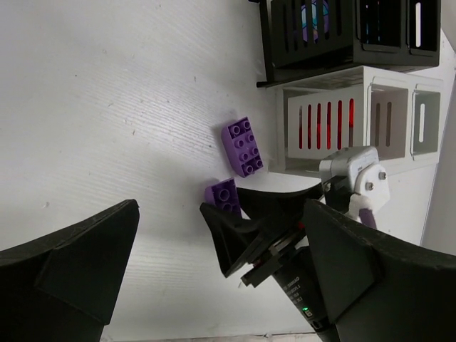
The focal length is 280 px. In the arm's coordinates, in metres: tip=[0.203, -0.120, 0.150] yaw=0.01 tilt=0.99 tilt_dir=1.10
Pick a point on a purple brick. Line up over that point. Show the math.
Purple brick: pixel (238, 138)
Where the gripper would land: (137, 185)
Offset right in the picture ≈ 0.106 m
Offset up in the picture ≈ 0.048 m
Picture right, in the arm's axes = (cos(yaw), sin(yaw)) = (cos(0.01), sin(0.01)) = (1.000, 0.010)
Picture up, in the arm's axes = (-sin(yaw), cos(yaw)) = (-0.010, 1.000)
Move = offset right * picture right + offset up * picture up = 0.106 * (1.000, 0.010) + 0.048 * (-0.010, 1.000) = (0.106, 0.049) m
Goal = tip + move = (0.203, -0.120) + (0.106, 0.049) = (0.309, -0.071) m
Distance to move = sqrt(0.106^2 + 0.049^2) = 0.117 m
Lined up before moving (within 0.02 m)? 0.117 >= 0.02, so no
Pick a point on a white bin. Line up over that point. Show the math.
White bin: pixel (360, 106)
Where the gripper would land: (137, 185)
Offset right in the picture ≈ 0.171 m
Offset up in the picture ≈ 0.073 m
Picture right, in the arm's axes = (cos(yaw), sin(yaw)) = (cos(0.01), sin(0.01)) = (1.000, 0.010)
Picture up, in the arm's axes = (-sin(yaw), cos(yaw)) = (-0.010, 1.000)
Move = offset right * picture right + offset up * picture up = 0.171 * (1.000, 0.010) + 0.073 * (-0.010, 1.000) = (0.170, 0.075) m
Goal = tip + move = (0.203, -0.120) + (0.170, 0.075) = (0.373, -0.045) m
Distance to move = sqrt(0.170^2 + 0.075^2) = 0.186 m
Lined up before moving (within 0.02 m)? 0.186 >= 0.02, so no
